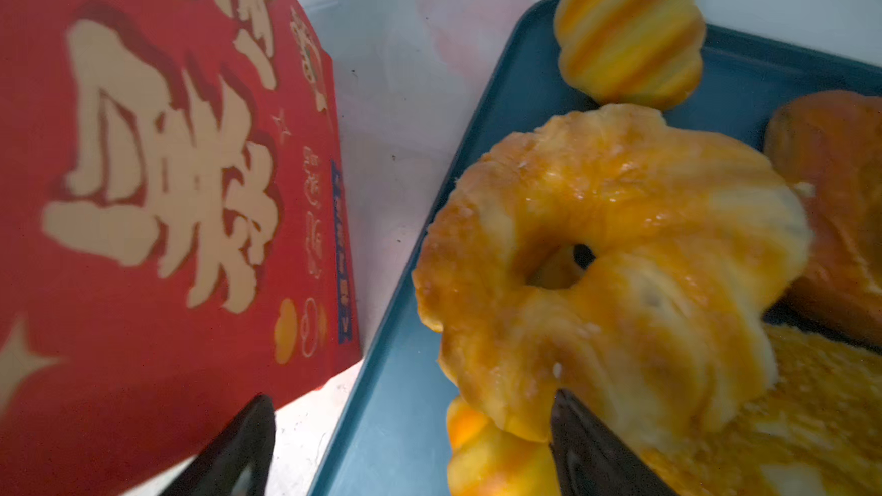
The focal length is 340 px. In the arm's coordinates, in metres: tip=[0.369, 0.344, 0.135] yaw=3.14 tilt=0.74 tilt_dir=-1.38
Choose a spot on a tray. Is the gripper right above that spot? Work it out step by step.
Tray: pixel (386, 458)
Where the gripper would land: (437, 359)
Offset right in the image ≈ -0.032 m
Offset up in the image ≈ -0.051 m
Image right, in the arm's axes = (cos(yaw), sin(yaw)) = (cos(3.14), sin(3.14)) = (-1.000, 0.002)
Image up, in the arm's axes = (-sin(yaw), cos(yaw)) = (-0.002, -1.000)
Move = offset right · image right + offset up · image up = -0.032 · (-1.000, 0.002) + (-0.051) · (-0.002, -1.000) = (0.032, 0.051) m
Goal = tip + move = (0.369, 0.344) + (0.032, 0.051) = (0.401, 0.395) m
Distance to move = √(0.032² + 0.051²) = 0.060 m
Lined up (within 0.02 m)? 0.060 ≥ 0.02, so no
